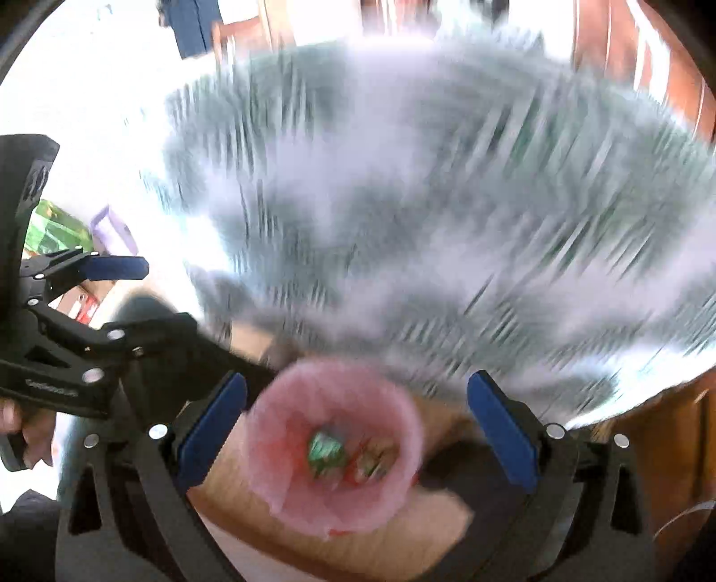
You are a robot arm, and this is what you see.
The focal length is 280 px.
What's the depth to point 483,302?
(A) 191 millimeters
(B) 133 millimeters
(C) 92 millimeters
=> A
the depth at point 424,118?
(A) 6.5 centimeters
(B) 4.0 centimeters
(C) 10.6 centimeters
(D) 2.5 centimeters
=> C
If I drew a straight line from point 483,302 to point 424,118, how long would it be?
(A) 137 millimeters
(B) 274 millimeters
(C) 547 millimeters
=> A
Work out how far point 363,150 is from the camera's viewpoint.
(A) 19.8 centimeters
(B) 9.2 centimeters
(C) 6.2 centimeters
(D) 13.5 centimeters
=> D
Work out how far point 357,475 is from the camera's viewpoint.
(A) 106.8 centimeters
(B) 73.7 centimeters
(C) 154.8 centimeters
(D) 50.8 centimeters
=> D
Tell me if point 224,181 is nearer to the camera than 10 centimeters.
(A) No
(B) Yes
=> A
